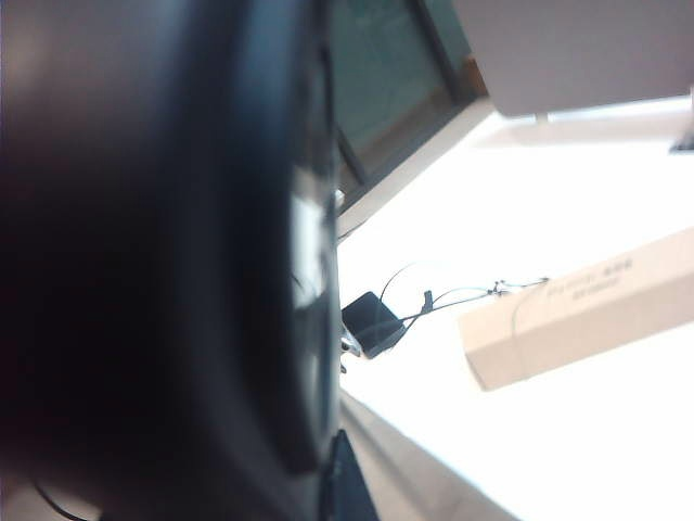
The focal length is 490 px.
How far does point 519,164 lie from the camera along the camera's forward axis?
3.086 ft

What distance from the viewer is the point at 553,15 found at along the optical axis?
0.859 metres

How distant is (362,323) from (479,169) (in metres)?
0.454

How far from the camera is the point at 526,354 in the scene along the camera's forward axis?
508mm

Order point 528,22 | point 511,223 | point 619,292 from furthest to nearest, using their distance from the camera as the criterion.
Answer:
point 528,22 > point 511,223 > point 619,292

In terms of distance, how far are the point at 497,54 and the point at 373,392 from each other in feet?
2.444

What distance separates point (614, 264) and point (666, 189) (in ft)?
0.804

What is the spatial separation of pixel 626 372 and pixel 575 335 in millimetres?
55

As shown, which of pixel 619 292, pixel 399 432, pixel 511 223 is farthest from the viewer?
pixel 511 223

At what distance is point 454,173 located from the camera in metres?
1.071

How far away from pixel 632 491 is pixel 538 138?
29.69 inches

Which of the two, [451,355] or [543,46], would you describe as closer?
[451,355]

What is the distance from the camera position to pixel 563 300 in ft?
1.638

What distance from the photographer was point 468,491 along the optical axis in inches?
18.23

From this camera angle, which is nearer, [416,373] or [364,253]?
[416,373]

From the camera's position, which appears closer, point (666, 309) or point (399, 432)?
point (666, 309)

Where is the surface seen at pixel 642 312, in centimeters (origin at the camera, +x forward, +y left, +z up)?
(47.5, -27.7, -5.1)

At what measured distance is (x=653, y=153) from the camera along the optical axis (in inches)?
29.41

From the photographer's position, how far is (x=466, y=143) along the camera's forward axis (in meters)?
1.169

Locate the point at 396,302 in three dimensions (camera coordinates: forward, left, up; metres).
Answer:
(0.781, -0.068, -0.069)

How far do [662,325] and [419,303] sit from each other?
33.1cm

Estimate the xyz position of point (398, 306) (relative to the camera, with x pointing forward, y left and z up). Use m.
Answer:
(0.766, -0.070, -0.074)

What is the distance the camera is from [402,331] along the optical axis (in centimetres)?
70.4
